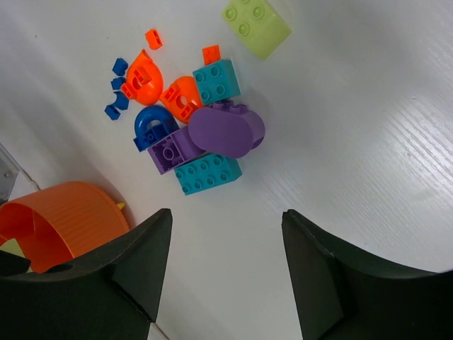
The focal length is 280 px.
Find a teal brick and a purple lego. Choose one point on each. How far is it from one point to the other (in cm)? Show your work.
Teal brick: at (214, 170), depth ≈ 26.9 cm
Purple lego: at (225, 129), depth ≈ 23.8 cm
Gap in the image plane ≈ 3.6 cm
Depth gap = 26.9 - 23.8 = 3.1 cm
Distance = √(gap in the image plane² + depth gap²) = √(3.6² + 3.1²) = 4.8 cm
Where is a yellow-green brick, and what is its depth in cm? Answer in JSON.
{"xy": [252, 19], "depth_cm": 21.1}
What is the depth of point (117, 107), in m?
0.31
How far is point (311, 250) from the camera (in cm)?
9.7
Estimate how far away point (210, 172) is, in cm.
27.2
